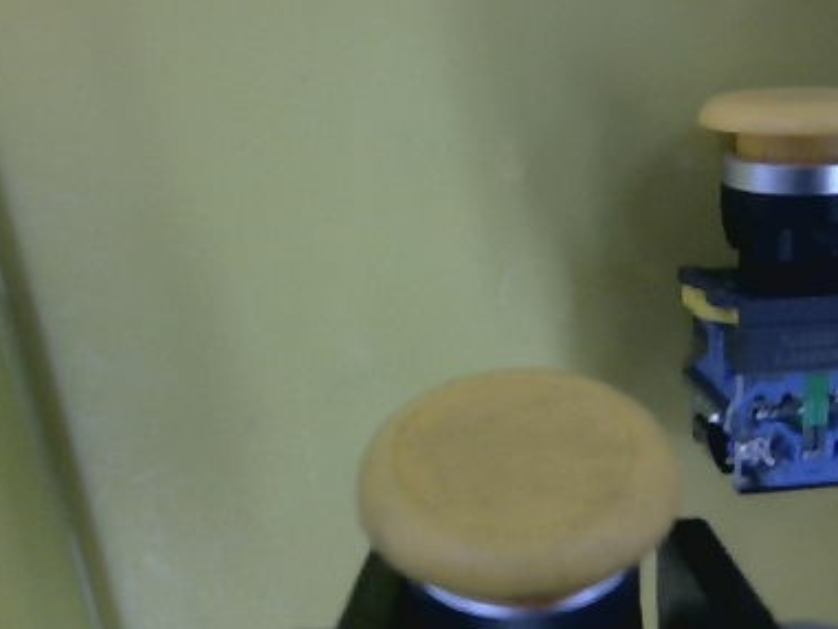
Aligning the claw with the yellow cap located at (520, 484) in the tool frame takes 0.005 meters to the left and 0.028 meters up.
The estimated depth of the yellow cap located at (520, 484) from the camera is 0.125 meters.
